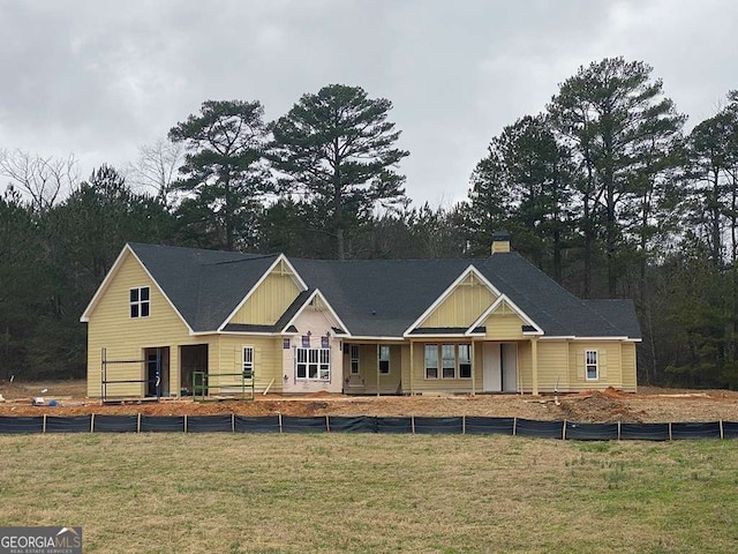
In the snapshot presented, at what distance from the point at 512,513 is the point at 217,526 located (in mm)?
5115

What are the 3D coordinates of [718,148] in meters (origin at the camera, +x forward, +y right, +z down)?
(61.28, 19.68, -7.23)

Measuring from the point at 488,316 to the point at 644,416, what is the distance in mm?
10862

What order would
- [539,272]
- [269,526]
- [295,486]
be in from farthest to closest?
[539,272]
[295,486]
[269,526]

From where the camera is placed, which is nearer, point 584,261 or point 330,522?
point 330,522

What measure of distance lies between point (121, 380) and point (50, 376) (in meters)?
20.2

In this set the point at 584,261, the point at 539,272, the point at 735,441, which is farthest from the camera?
the point at 584,261

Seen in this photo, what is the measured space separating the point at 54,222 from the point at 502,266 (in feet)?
93.6

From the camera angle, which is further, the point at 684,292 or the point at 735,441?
the point at 684,292

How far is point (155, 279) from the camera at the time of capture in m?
41.4

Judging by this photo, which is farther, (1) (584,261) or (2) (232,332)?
(1) (584,261)

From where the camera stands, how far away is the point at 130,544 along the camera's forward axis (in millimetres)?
17031

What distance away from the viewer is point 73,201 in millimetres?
63844

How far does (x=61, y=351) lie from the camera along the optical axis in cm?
6025

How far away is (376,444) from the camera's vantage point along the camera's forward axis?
26828 millimetres

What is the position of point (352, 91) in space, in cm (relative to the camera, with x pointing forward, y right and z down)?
(6781, -104, -1152)

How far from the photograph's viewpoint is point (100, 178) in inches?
2699

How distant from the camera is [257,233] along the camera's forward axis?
67.4 meters

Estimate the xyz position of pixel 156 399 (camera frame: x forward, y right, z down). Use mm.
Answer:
(37969, -7412, 4278)

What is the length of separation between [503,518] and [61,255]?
49.8 metres

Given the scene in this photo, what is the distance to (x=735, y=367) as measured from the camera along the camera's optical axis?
52188 millimetres

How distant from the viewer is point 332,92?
6775 cm

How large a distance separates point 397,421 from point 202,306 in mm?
14529
